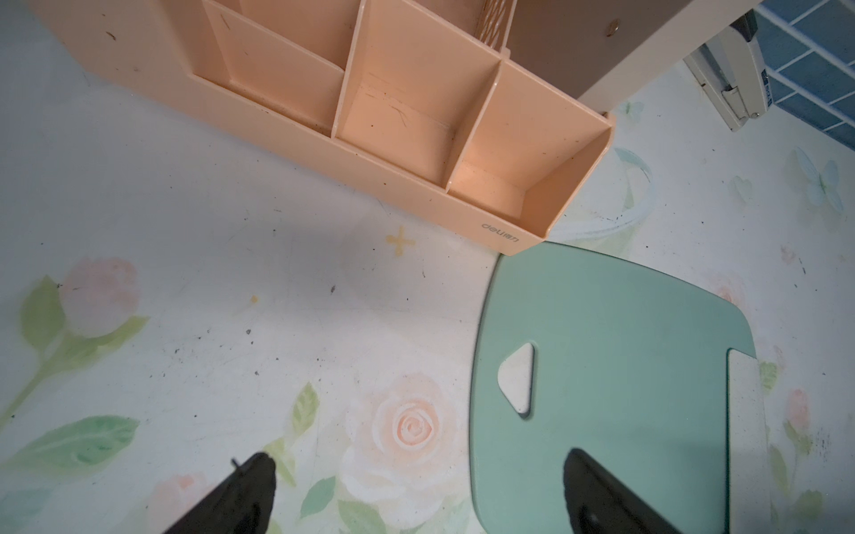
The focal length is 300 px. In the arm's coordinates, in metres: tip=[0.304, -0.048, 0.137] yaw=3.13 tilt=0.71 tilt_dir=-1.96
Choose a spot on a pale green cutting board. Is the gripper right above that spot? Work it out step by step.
Pale green cutting board: pixel (630, 334)
Spot straight below the gripper: (365, 385)
Offset right in the picture ~ 0.257 m
Offset up in the picture ~ 0.034 m
Picture right, in the arm's axes = (cos(yaw), sin(yaw)) = (cos(3.13), sin(3.13)) = (-1.000, 0.012)
Picture up, in the arm's axes = (-sin(yaw), cos(yaw)) = (-0.012, -1.000)
Move = offset right * picture right + offset up * picture up = 0.257 * (-1.000, 0.012) + 0.034 * (-0.012, -1.000) = (-0.257, -0.031) m
Goal = tip + move = (0.304, -0.048) + (-0.257, -0.031) = (0.047, -0.079) m
Length of the move = sqrt((-0.257)**2 + (-0.031)**2) = 0.259 m
Lined up (within 0.02 m)? 0.259 >= 0.02, so no
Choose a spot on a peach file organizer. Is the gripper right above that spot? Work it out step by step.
Peach file organizer: pixel (369, 90)
Spot straight below the gripper: (365, 385)
Offset right in the picture ~ -0.010 m
Offset up in the picture ~ 0.192 m
Picture right, in the arm's axes = (cos(yaw), sin(yaw)) = (cos(3.13), sin(3.13)) = (-1.000, 0.012)
Picture up, in the arm's axes = (-sin(yaw), cos(yaw)) = (-0.012, -1.000)
Move = offset right * picture right + offset up * picture up = -0.010 * (-1.000, 0.012) + 0.192 * (-0.012, -1.000) = (0.008, -0.192) m
Goal = tip + move = (0.304, -0.048) + (0.008, -0.192) = (0.312, -0.240) m
Length of the move = sqrt(0.008**2 + (-0.192)**2) = 0.192 m
Lined up (within 0.02 m)? 0.192 >= 0.02, so no
